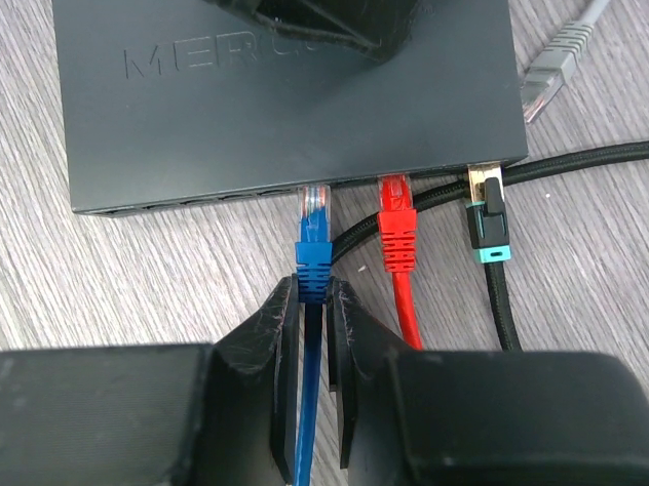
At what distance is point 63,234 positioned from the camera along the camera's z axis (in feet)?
0.54

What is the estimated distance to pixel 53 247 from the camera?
0.17 meters

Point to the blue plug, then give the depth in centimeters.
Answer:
(314, 238), 14.0 centimeters

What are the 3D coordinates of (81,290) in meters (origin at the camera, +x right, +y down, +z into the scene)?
(-0.100, 0.020, 0.165)

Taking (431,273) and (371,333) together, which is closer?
(371,333)

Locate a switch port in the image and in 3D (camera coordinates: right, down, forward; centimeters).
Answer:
(314,185), at (-0.3, -2.0, 13.9)

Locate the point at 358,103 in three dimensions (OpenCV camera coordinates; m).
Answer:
(0.012, -0.047, 0.136)

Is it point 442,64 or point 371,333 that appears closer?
point 371,333

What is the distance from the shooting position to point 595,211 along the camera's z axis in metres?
0.15

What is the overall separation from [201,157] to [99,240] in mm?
64

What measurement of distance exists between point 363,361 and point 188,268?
0.360ft

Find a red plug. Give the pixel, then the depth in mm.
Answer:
[395,216], 141 mm

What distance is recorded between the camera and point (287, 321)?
100mm

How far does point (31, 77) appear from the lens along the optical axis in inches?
6.59

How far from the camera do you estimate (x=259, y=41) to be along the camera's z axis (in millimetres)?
137

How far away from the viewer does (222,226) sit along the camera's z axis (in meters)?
0.16

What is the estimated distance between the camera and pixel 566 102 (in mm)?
156

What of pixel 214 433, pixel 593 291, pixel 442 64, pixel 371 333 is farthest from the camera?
pixel 593 291

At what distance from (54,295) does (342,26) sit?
153 mm

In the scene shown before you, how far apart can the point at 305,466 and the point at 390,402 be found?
0.12m
